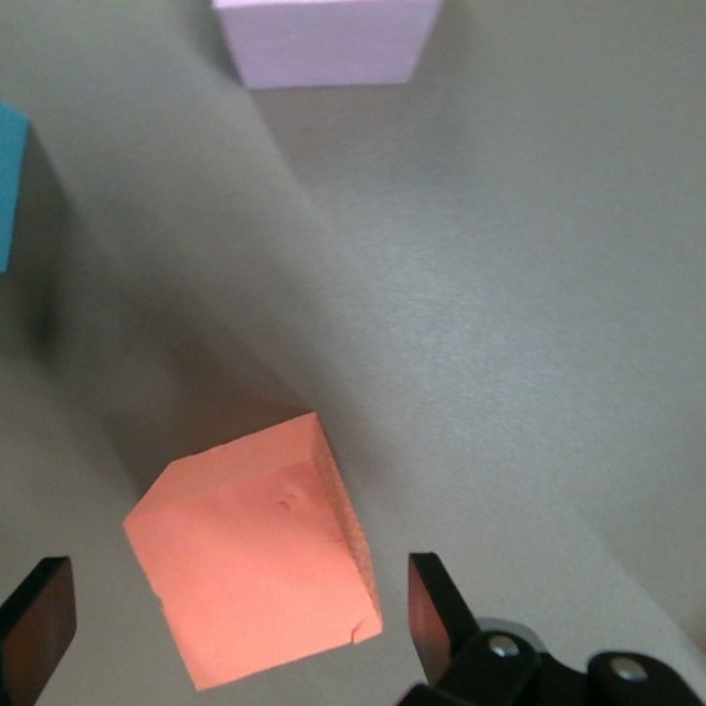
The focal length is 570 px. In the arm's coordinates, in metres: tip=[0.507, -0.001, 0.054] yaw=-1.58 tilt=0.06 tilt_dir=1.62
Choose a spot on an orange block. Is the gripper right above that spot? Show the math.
Orange block: pixel (244, 536)
Going straight down, the gripper lands at: (243, 558)
Offset right in the picture ≈ 0.001 m
Offset up in the picture ≈ 0.007 m
Picture right, in the arm's axes = (cos(yaw), sin(yaw)) = (cos(-1.58), sin(-1.58)) = (-0.009, -1.000)
Picture up, in the arm's axes = (-sin(yaw), cos(yaw)) = (1.000, -0.009)
Move = offset right * picture right + offset up * picture up = 0.001 * (-0.009, -1.000) + 0.007 * (1.000, -0.009) = (0.007, -0.001) m
New position = tip + move = (0.507, -0.001) + (0.007, -0.001) = (0.514, -0.002) m
Distance to move = sqrt(0.007^2 + (-0.001)^2) = 0.007 m
Lined up (within 0.02 m)? 0.007 < 0.02, so yes
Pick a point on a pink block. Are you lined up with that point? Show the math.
Pink block: pixel (287, 43)
Going straight down, the gripper lands at: (243, 558)
Offset right in the picture ≈ 0.014 m
Offset up in the picture ≈ 0.152 m
Picture right, in the arm's axes = (cos(yaw), sin(yaw)) = (cos(-1.58), sin(-1.58)) = (-0.009, -1.000)
Picture up, in the arm's axes = (-sin(yaw), cos(yaw)) = (1.000, -0.009)
Move = offset right * picture right + offset up * picture up = 0.014 * (-0.009, -1.000) + 0.152 * (1.000, -0.009) = (0.152, -0.015) m
New position = tip + move = (0.507, -0.001) + (0.152, -0.015) = (0.659, -0.016) m
Distance to move = sqrt(0.152^2 + (-0.015)^2) = 0.153 m
Lined up (within 0.02 m)? 0.153 >= 0.02, so no
